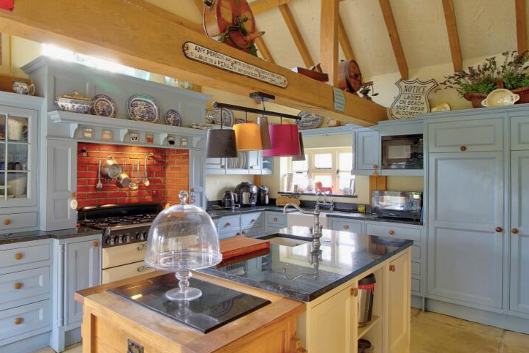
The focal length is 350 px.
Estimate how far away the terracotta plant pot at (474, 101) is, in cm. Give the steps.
Edges: (463, 96), (486, 96)
Actual size ~ 24.1 cm
Size in pixels = 486 - 463 = 23 px
Depth = focal length * actual size / size in pixels = 350 * 24.1 / 23 = 366.7 cm
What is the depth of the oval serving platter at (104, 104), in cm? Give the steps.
Edges: (92, 107), (116, 107)
Actual size ~ 23.4 cm
Size in pixels = 116 - 92 = 24 px
Depth = focal length * actual size / size in pixels = 350 * 23.4 / 24 = 341.2 cm
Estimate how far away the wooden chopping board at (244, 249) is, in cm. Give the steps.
Edges: (221, 253), (268, 241)
Actual size ~ 32.8 cm
Size in pixels = sqrt((268 - 221)**2 + (253 - 241)**2) = 49 px
Depth = focal length * actual size / size in pixels = 350 * 32.8 / 49 = 234.3 cm
